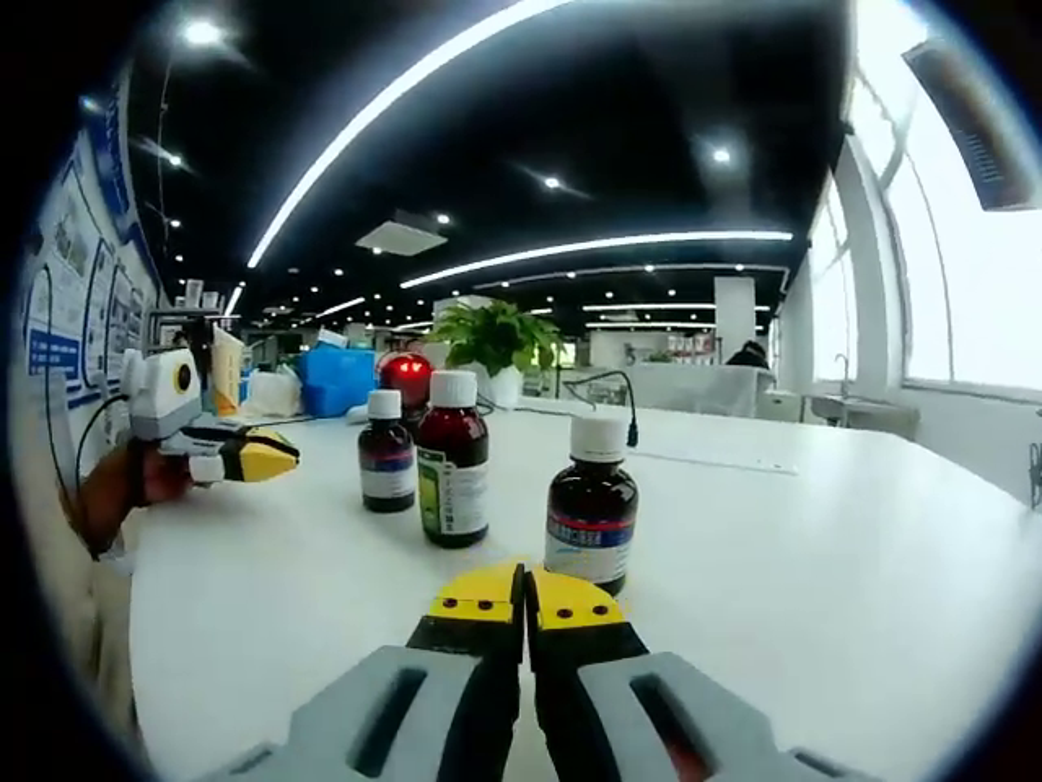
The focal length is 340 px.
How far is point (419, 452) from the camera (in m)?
0.211
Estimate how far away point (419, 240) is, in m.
3.911
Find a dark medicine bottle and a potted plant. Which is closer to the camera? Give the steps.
Dark medicine bottle: at (591, 505), depth ≈ 15.4 cm
Potted plant: at (497, 338), depth ≈ 92.6 cm
Comparison: 15.4 < 92.6
Closer to the camera: dark medicine bottle
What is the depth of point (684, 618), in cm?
13.7
